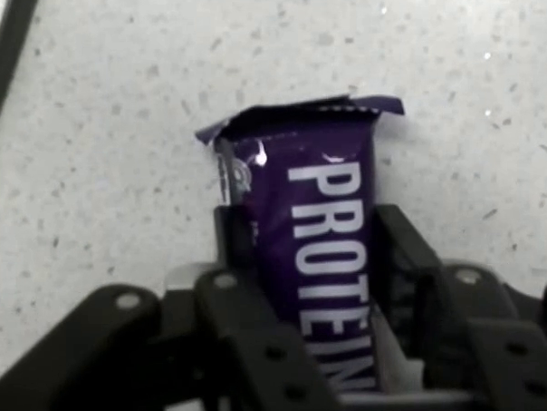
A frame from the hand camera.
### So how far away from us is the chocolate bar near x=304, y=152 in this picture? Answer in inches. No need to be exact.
The chocolate bar near x=304, y=152 sits about 6 inches away.

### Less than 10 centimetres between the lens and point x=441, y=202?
Nope.

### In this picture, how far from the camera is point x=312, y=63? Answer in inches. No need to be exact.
7 inches or so.

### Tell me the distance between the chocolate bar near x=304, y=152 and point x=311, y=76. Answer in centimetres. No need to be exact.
Just about 3 centimetres.

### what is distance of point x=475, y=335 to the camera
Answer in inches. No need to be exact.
About 4 inches.

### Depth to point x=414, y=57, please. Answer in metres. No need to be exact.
0.17 metres, roughly.

